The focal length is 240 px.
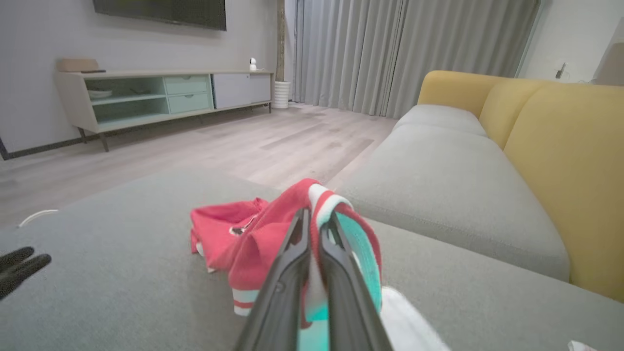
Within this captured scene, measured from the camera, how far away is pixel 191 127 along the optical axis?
7.512 ft

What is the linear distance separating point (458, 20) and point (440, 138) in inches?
106.24

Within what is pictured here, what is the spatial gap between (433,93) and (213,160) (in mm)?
2235

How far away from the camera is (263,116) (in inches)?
118.04

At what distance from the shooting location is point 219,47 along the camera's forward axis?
2.528 m

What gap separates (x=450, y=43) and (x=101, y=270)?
3.803m

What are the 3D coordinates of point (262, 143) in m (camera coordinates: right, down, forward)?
(-0.424, -0.440, 2.040)

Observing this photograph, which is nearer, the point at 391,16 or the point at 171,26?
the point at 171,26

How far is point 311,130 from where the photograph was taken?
2.512 meters

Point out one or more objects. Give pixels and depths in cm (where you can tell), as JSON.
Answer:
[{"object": "white ribbed cylinder", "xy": [281, 94], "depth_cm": 332.9}, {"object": "sofa", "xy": [454, 166], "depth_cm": 78.9}, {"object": "light grey wall", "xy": [38, 49]}, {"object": "low sideboard", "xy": [146, 92], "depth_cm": 189.0}, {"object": "dark screen", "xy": [161, 9]}]

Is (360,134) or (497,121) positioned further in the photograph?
(360,134)

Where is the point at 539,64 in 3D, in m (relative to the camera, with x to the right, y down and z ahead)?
(2.007, -1.151, 2.011)

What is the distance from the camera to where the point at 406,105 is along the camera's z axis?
337.5cm

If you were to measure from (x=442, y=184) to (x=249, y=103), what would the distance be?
8.369 feet

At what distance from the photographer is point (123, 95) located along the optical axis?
175.1 cm

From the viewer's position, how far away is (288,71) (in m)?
3.729

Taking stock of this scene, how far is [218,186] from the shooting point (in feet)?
1.842

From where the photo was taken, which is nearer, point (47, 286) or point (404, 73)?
point (47, 286)
